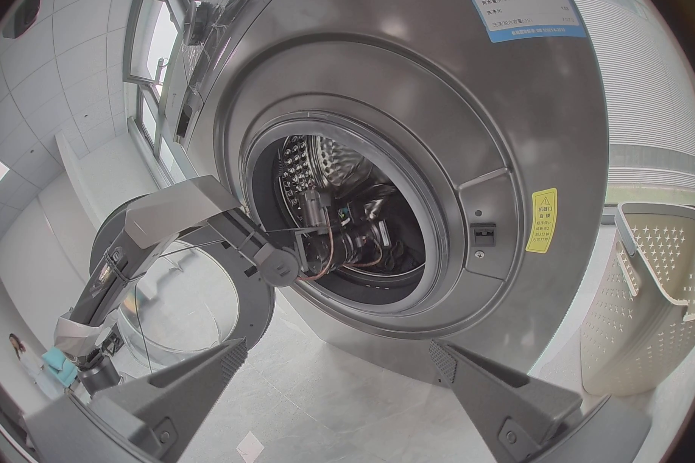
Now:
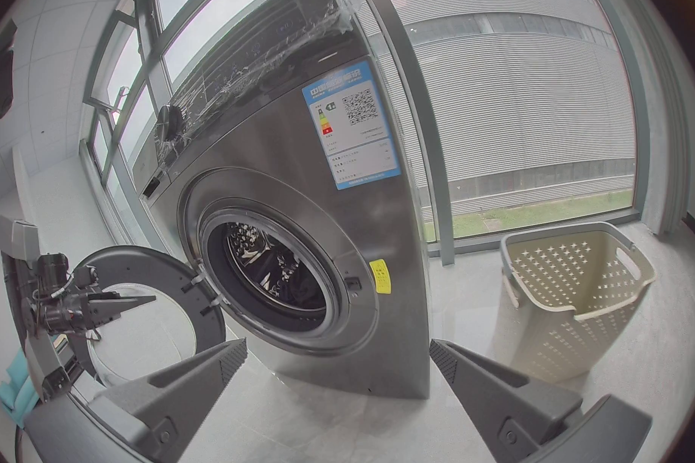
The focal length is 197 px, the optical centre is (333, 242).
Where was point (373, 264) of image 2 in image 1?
[537, 197]
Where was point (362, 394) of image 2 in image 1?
[425, 381]
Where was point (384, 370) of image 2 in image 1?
hidden
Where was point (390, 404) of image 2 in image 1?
[457, 398]
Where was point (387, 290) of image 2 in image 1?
[543, 248]
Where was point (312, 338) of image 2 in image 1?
[388, 313]
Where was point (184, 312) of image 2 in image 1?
[226, 272]
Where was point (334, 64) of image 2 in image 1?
out of view
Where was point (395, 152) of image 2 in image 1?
moved
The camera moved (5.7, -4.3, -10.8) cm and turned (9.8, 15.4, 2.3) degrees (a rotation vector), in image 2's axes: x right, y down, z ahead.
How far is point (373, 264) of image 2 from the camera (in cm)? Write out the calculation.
In image 1: (537, 197)
Lens distortion: too large to triangulate
Depth by eye ≈ 23.7 cm
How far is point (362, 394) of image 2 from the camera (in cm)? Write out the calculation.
In image 1: (425, 381)
Lens distortion: too large to triangulate
Depth by eye ≈ 50.6 cm
